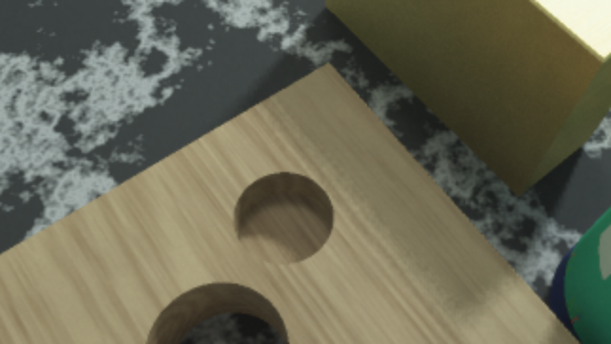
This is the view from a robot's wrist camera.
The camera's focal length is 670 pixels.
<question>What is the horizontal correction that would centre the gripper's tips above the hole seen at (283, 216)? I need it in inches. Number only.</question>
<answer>2.2</answer>
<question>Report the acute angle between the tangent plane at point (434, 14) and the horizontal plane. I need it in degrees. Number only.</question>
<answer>90</answer>
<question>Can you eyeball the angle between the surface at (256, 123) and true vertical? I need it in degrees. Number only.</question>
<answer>90</answer>
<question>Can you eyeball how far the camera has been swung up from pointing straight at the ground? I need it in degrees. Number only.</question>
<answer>27</answer>
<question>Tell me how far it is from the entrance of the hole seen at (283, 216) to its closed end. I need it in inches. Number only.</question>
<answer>0.6</answer>
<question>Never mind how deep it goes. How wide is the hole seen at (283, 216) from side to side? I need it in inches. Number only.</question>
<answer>1.1</answer>
